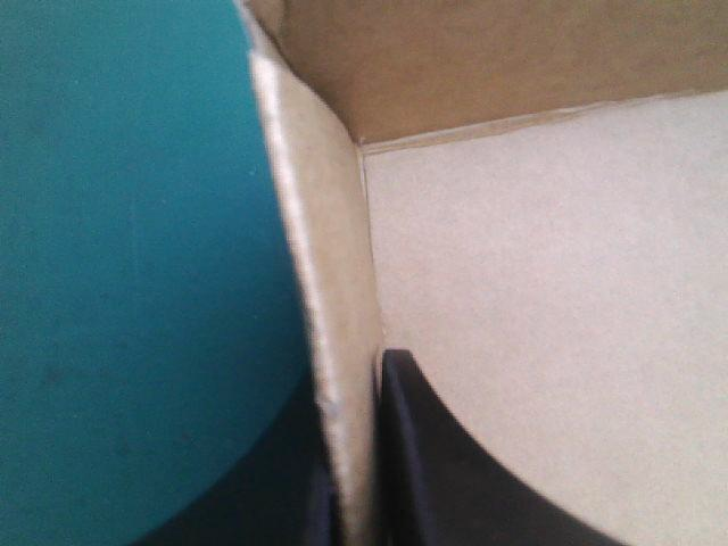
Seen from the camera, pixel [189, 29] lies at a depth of seventeen centimetres.
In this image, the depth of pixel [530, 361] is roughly sixteen centimetres.
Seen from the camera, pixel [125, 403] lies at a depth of eighteen centimetres.
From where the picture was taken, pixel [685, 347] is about fifteen centimetres away.
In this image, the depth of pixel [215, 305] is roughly seventeen centimetres.
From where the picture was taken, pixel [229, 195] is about seventeen centimetres away.
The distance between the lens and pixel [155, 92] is seventeen centimetres.
